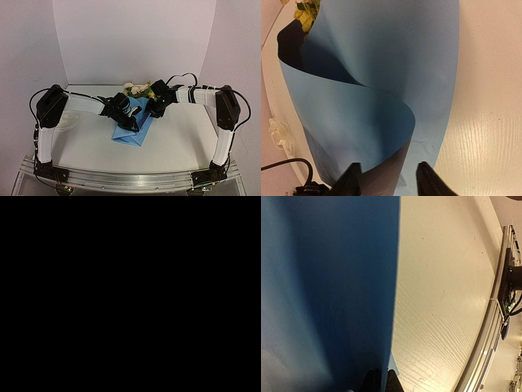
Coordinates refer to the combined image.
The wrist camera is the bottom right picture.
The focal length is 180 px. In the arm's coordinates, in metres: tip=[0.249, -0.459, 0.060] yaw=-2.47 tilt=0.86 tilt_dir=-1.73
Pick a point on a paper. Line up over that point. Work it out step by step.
Paper: pixel (309, 277)
Where the gripper would land: (343, 355)
Error right in the picture: about -0.027 m
Error up in the picture: about 0.059 m
Picture right, in the arm's axes = (cos(yaw), sin(yaw)) = (cos(-2.47), sin(-2.47)) = (-0.783, -0.622)
Picture up, in the arm's axes = (-sin(yaw), cos(yaw)) = (0.622, -0.783)
Move = error right * picture right + error up * picture up = -0.027 * (-0.783, -0.622) + 0.059 * (0.622, -0.783) = (0.058, -0.029) m
New position = tip + move = (0.249, -0.459) + (0.058, -0.029) = (0.307, -0.488) m
Distance to move = sqrt(0.058^2 + (-0.029)^2) = 0.065 m
Lined up before the move (within 0.02 m)? 0.065 >= 0.02, so no
